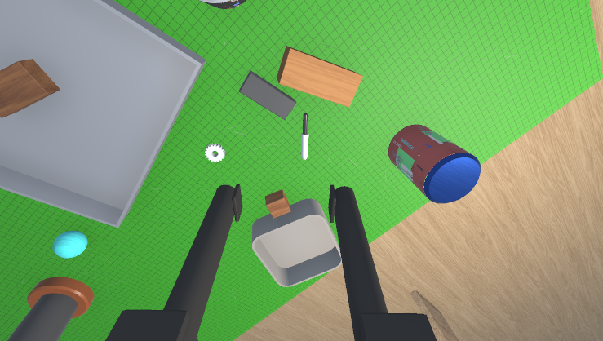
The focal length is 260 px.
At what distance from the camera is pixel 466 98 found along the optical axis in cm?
40.2

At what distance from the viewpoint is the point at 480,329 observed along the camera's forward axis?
86.37 inches

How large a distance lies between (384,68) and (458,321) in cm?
242.3

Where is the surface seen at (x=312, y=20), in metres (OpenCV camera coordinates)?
(0.011, -0.179, 0.318)

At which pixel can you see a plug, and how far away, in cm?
[304, 138], 37.9 cm

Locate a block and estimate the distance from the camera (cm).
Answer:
(267, 95), 33.4 cm

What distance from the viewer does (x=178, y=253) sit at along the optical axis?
0.457 m

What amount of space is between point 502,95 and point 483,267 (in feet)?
5.910

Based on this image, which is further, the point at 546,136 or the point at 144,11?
the point at 546,136

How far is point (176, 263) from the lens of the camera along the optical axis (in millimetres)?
468

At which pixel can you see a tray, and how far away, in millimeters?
(296, 244), 487 millimeters

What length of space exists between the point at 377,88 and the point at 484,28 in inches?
6.14

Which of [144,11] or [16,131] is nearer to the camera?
[144,11]

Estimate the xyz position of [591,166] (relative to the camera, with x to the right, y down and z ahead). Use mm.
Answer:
(1570, -18, 1473)

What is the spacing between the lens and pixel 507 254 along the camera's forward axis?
5.715 feet

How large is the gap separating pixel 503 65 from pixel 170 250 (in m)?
0.594

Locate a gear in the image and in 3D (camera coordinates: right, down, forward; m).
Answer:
[216,148], at (-0.121, -0.030, 0.368)

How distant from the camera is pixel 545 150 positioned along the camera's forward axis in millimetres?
1363

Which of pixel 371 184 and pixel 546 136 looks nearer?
pixel 371 184

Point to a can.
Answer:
(434, 163)

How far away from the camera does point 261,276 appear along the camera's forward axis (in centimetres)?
51.9

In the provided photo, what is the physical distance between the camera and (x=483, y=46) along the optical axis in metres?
0.368
